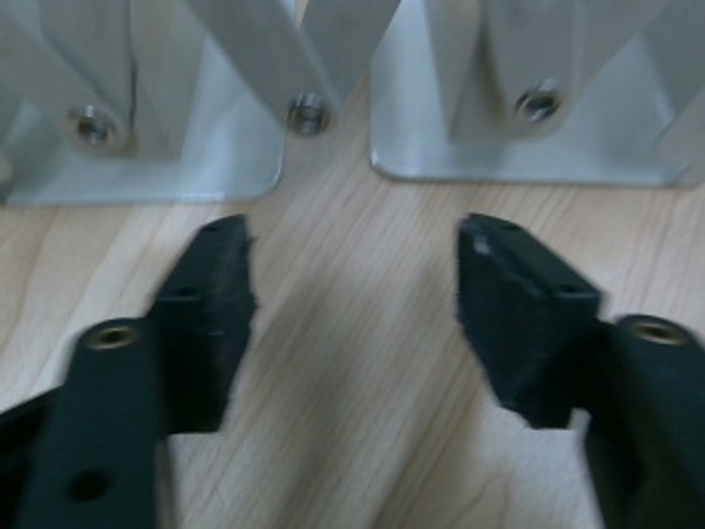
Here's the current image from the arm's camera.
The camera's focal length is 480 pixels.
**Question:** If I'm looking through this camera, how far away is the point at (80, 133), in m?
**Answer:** Approximately 0.103 meters.

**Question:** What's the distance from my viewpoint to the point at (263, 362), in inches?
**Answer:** Around 4.3 inches.

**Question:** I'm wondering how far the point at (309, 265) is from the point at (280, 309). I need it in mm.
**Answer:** They're about 14 millimeters apart.

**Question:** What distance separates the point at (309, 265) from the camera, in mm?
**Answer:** Roughly 123 millimeters.

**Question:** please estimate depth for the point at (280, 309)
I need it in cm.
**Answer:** Around 11.7 centimeters.

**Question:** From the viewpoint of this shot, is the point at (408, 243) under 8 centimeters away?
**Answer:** Nope

